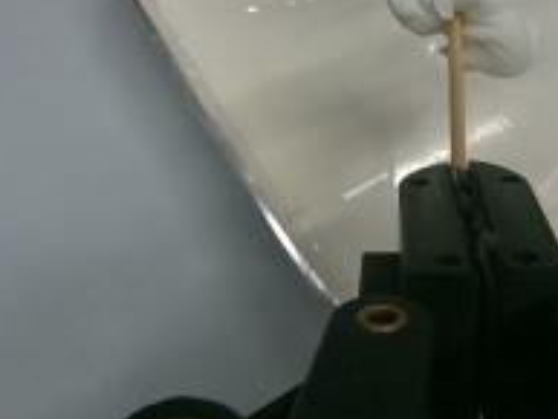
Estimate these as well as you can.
Does point 475,417 lie beyond 5 inches of the camera? Reply YES or NO.

NO

which is nearer, point 544,362 or point 333,151

Point 544,362

Checking: how far is point 70,359 from my camera right now?

5.5 inches

distance from camera to point 287,171?

6.1 inches

Please tell me the depth of point 30,322 as seen from the camera.

5.7 inches

Point 56,336 is less than 10 inches from camera, true? Reply YES or NO.

YES

How far apart are point 333,151 and point 30,322 in real space, point to point?

3.0 inches

